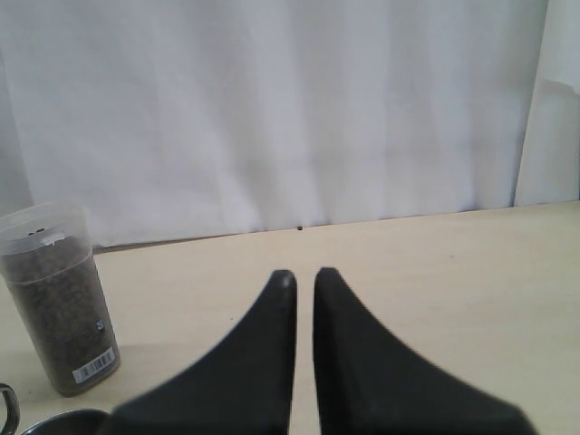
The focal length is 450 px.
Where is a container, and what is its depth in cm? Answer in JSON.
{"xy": [49, 272], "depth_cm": 38.2}
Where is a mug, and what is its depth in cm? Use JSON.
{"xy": [77, 421], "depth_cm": 29.8}
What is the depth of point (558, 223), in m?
0.661
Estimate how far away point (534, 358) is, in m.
0.414
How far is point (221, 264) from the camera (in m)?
0.646
